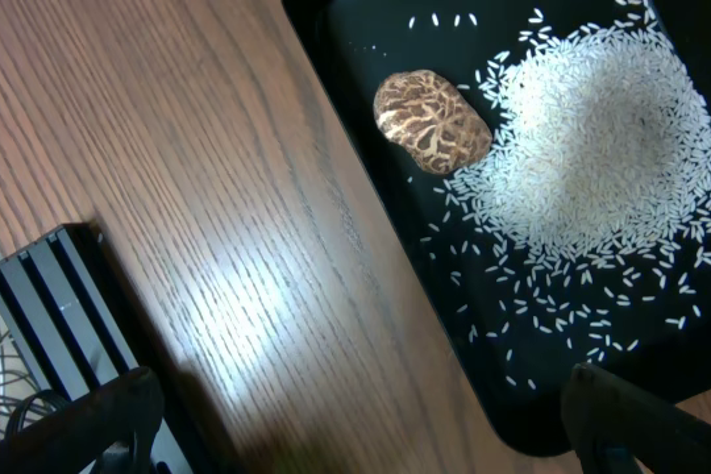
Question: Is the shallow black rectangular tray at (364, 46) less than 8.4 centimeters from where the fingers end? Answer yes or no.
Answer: no

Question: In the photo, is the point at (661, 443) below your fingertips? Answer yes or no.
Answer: yes

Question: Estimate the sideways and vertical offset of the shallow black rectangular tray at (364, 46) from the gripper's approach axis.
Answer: 0.1 centimeters right, 6.3 centimeters up

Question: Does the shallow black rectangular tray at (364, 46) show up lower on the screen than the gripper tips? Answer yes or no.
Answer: no

